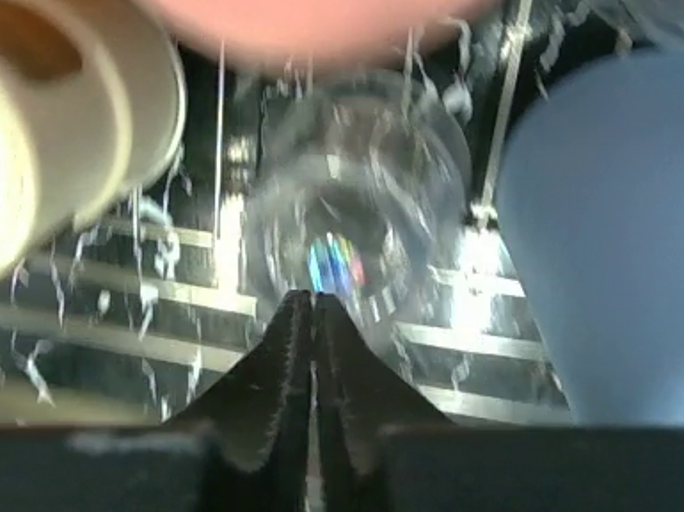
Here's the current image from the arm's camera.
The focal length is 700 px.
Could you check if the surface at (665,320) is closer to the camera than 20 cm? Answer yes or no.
yes
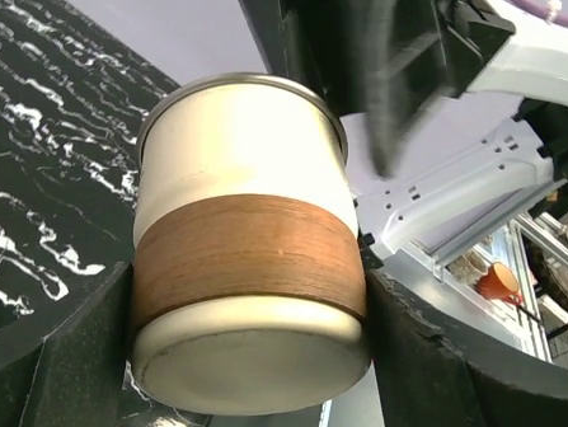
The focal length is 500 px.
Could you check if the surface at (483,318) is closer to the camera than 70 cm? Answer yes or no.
no
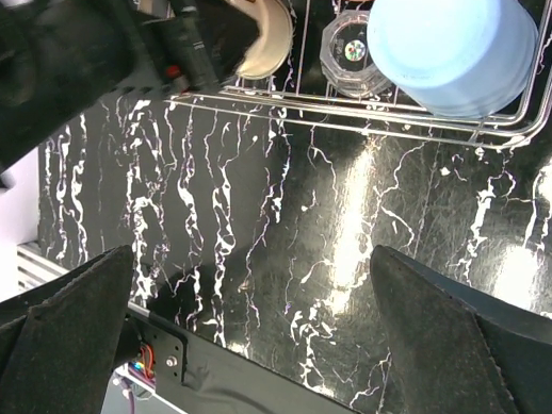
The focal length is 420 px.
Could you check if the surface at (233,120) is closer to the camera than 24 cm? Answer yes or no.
no
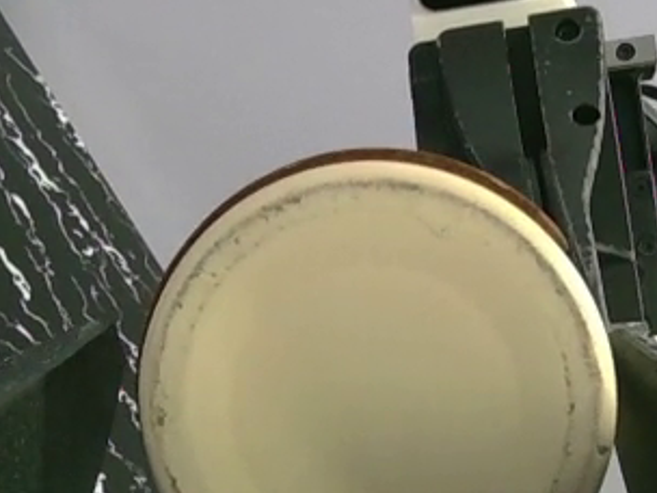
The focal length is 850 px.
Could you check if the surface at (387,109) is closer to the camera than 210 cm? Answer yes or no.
yes
